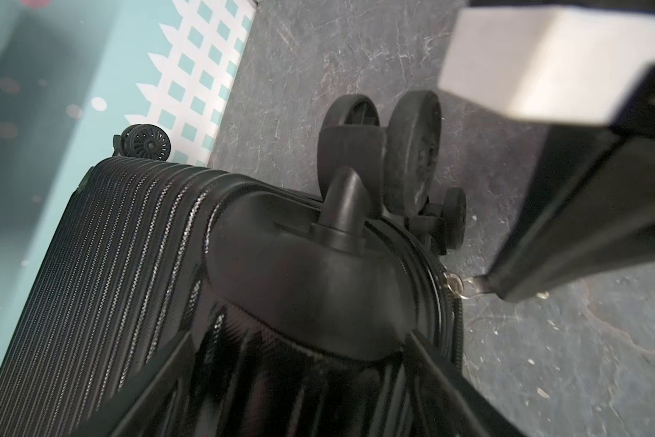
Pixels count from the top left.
What's the forward offset of the small black spoked wheel at (414,125) from the fingertips along the tool axis, in centimetres? Answer in JSON.
Answer: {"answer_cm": 2.8}
how much to nudge the hand left or right for the small black spoked wheel at (414,125)
In centimetres, please. Answer in JSON. Use signs: + is right.
Answer: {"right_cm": 4.2}
